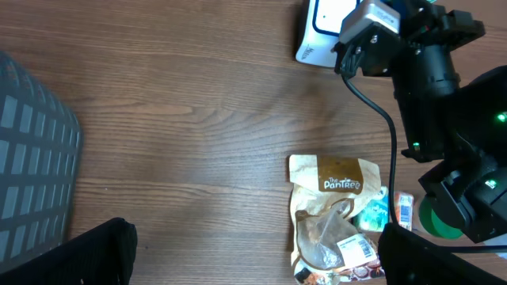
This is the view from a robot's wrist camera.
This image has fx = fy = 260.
> Please say distance from gripper finger tip until the teal packet at column 372, row 215. Answer in a sentence.
The teal packet at column 372, row 215 lies roughly 38.6 cm from the fingertips.
> In this wrist-cam shot, is the scanner at column 318, row 33 on the left or the right side of the fingers? Answer in a sentence.
Compared with the jaws, the scanner at column 318, row 33 is off to the right.
> Tell me whether the jaws would still fall short of the scanner at column 318, row 33 once pushed 80 cm along their axis.
No
> Moving forward 15 cm along where it's aimed, does the hand stay short of the barcode label at column 356, row 250?
Yes
> remaining fingertip advance to the tan Panitree pouch at column 337, row 181? Answer in a sentence.
The fingertips would draw level with the tan Panitree pouch at column 337, row 181 after a forward move of 26.1 cm.
> to point at the barcode label at column 356, row 250 how must the gripper move in left right and up down
Answer in a sentence.
The end effector points straight at the barcode label at column 356, row 250 after shifting 14.8 cm to the right and 22.8 cm down.
> gripper cam: up or down to line up with the scanner at column 318, row 33? Answer in a sentence.
For the fingers to point right at the scanner at column 318, row 33, the wrist-cam view says move up.
> Which way to the tan Panitree pouch at column 337, row 181 from the tool tip, left or right? Answer in a sentence.
The lateral correction needed for the tan Panitree pouch at column 337, row 181 is to the right.
